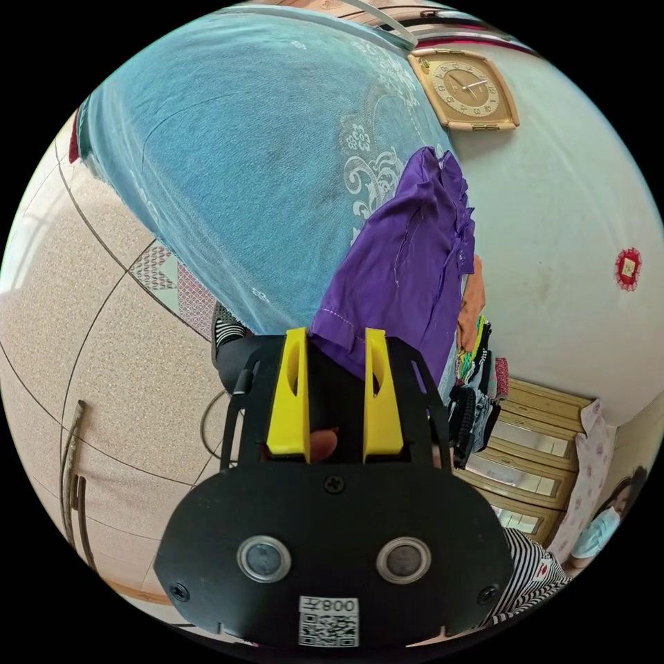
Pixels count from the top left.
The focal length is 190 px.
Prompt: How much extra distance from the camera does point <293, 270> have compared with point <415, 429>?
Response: 10.8cm.

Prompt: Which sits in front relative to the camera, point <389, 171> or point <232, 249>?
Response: Point <232, 249>.

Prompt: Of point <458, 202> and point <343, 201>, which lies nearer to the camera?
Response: Point <343, 201>.

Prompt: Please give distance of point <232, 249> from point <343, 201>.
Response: 12.9cm.

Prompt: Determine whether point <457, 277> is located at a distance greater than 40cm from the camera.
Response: Yes.

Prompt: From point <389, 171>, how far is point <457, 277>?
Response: 62.7cm.

